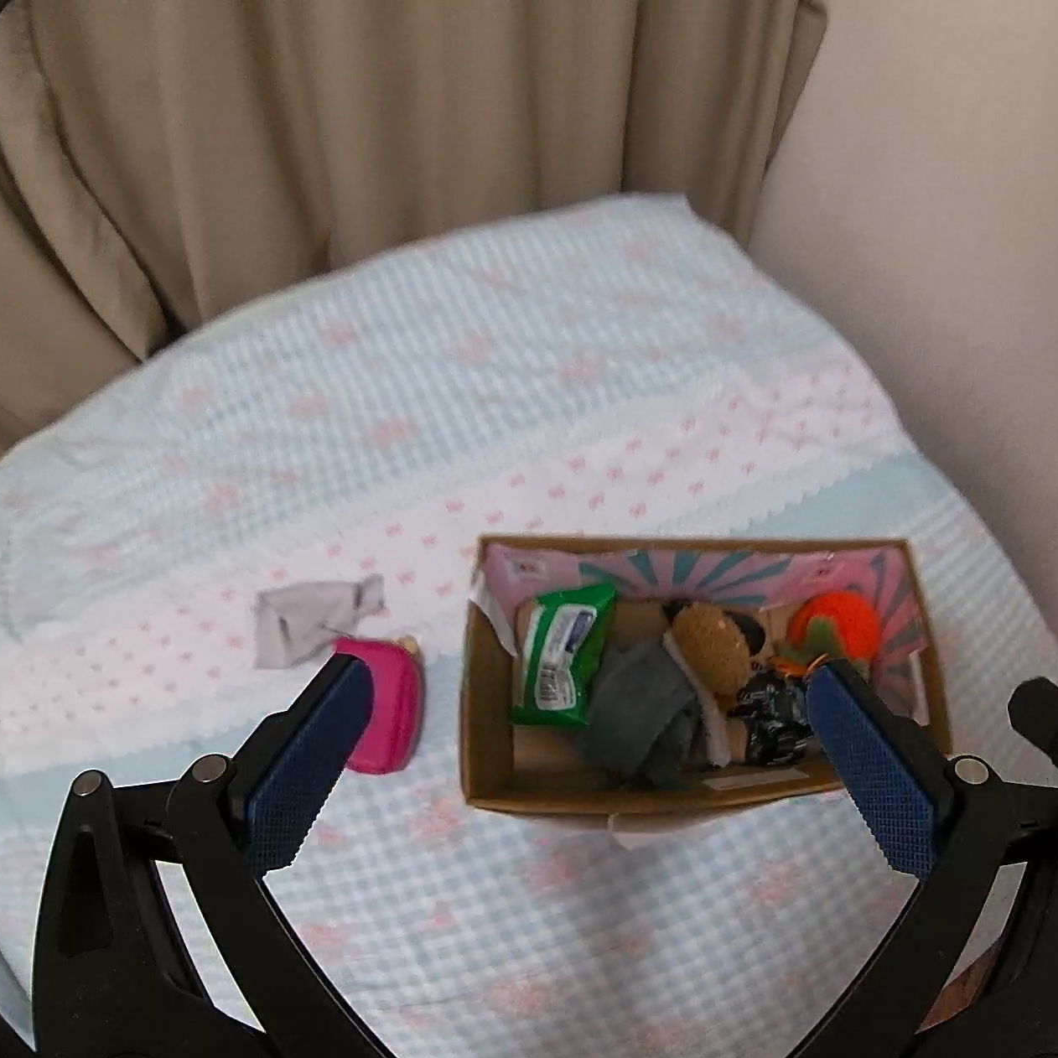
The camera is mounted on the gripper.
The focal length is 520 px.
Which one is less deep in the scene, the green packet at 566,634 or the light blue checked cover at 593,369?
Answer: The green packet.
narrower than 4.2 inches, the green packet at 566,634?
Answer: Yes.
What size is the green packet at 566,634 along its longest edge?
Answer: 10.0 centimeters.
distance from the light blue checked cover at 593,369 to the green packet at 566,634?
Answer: 30.3 centimeters.
